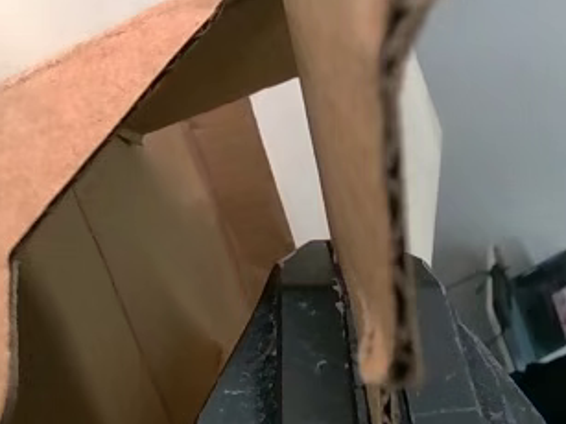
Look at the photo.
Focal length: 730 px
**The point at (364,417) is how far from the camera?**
roughly 6.4cm

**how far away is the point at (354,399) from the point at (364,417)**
roughly 0.2cm

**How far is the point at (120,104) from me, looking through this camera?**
roughly 6.3cm

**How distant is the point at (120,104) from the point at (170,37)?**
roughly 0.8cm

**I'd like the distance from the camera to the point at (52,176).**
roughly 6.1cm

